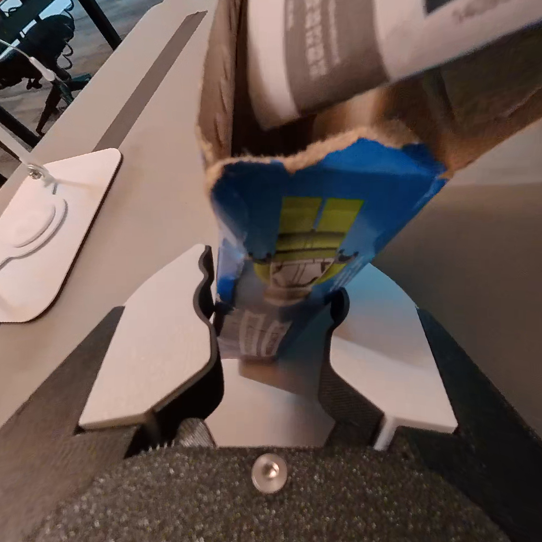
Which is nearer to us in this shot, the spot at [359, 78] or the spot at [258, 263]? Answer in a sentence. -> Of the spot at [359, 78] and the spot at [258, 263], the shallower in depth is the spot at [359, 78].
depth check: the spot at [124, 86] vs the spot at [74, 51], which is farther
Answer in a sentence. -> Between the spot at [124, 86] and the spot at [74, 51], the object deeper in the scene is the spot at [74, 51].
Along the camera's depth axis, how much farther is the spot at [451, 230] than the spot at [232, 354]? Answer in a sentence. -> Relative to the spot at [232, 354], the spot at [451, 230] is further back by 4 cm.
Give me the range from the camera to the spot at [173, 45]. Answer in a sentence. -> The photo places the spot at [173, 45] at a depth of 48 cm.
